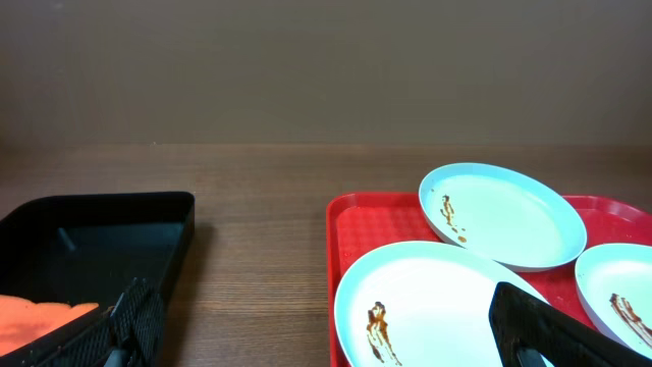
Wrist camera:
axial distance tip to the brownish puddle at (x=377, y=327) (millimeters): 126
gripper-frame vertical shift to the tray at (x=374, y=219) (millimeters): down by 148
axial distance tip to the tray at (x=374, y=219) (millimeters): 280
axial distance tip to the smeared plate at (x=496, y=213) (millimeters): 287
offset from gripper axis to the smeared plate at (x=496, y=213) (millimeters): right by 214, down by 143
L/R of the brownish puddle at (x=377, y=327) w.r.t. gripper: right
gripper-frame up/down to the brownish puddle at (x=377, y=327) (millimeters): down by 159
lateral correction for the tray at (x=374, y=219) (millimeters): right by 59
